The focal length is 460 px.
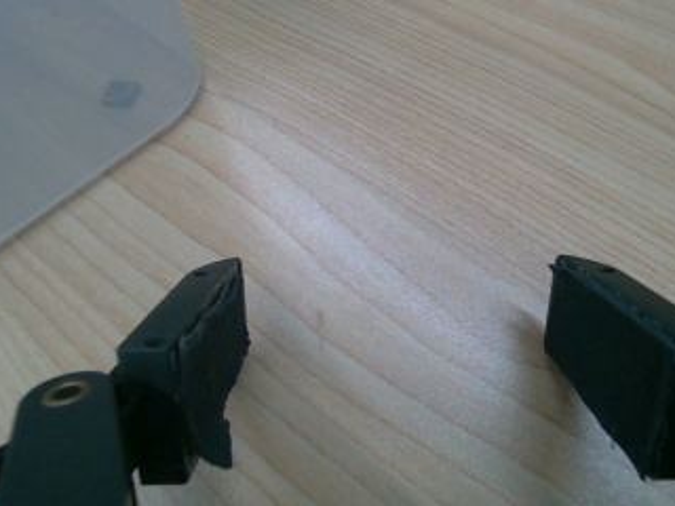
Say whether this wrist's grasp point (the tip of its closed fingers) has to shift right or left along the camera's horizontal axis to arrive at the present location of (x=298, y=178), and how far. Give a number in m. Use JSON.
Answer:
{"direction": "left", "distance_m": 0.025}

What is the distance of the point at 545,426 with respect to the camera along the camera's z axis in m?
0.093

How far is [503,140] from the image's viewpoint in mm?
134

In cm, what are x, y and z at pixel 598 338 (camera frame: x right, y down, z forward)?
(4.2, 1.4, 7.2)

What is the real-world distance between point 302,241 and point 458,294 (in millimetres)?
42

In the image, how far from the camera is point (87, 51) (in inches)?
6.64

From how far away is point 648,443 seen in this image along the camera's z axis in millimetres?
62

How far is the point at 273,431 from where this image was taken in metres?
0.097

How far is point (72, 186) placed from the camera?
0.447ft

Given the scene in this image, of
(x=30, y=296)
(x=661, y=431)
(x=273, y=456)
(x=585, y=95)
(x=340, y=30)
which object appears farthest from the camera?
(x=340, y=30)

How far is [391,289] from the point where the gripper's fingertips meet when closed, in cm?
0.3

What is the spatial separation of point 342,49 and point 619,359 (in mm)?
135

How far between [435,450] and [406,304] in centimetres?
3.3

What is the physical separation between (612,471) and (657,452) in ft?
0.108

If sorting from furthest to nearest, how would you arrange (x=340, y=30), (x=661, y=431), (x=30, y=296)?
(x=340, y=30)
(x=30, y=296)
(x=661, y=431)

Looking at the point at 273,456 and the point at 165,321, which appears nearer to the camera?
the point at 165,321

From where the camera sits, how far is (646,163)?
0.126 meters

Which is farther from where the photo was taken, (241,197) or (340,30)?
(340,30)

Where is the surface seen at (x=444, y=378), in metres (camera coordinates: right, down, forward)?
(0.023, 0.028, 0.100)

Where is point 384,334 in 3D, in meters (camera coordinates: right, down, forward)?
(0.011, 0.019, 0.106)

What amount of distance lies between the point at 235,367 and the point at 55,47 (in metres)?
0.155

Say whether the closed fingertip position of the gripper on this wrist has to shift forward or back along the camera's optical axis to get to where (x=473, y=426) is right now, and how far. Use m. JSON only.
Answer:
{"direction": "back", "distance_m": 0.018}

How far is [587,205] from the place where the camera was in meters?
0.120

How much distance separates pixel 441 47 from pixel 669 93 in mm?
74

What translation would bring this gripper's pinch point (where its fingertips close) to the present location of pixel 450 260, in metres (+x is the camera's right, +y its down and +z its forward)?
(0.015, -0.005, 0.003)

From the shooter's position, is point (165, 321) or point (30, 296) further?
point (30, 296)

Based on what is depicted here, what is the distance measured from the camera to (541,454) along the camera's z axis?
3.55 inches
